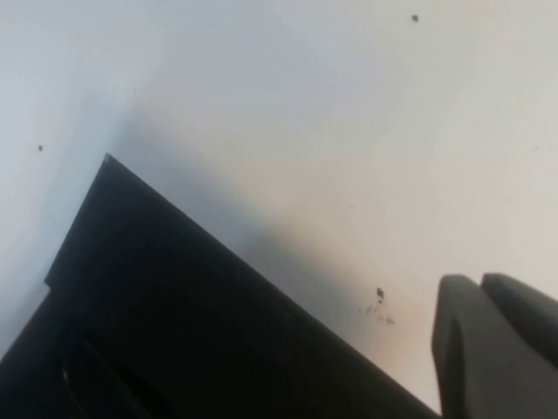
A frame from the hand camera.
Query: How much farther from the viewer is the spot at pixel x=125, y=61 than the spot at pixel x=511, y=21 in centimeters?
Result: 5.3
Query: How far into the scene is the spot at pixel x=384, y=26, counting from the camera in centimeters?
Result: 28.8
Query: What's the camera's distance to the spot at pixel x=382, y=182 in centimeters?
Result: 28.1
